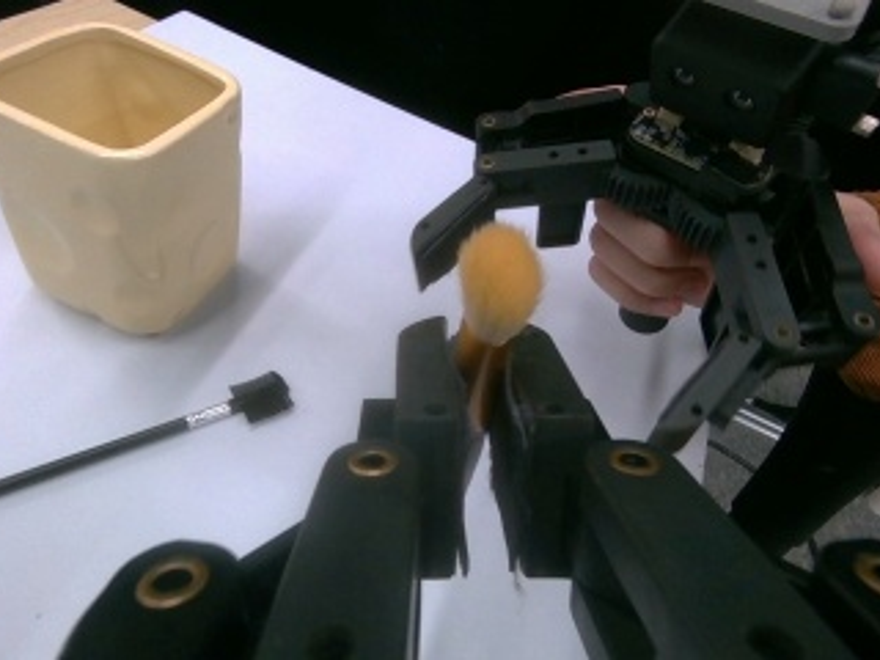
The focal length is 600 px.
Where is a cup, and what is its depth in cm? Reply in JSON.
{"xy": [103, 114], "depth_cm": 28.4}
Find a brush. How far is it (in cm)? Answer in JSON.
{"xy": [259, 397], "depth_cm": 28.4}
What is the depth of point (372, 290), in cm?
35.1
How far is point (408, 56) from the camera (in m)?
0.831
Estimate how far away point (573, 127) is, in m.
0.219
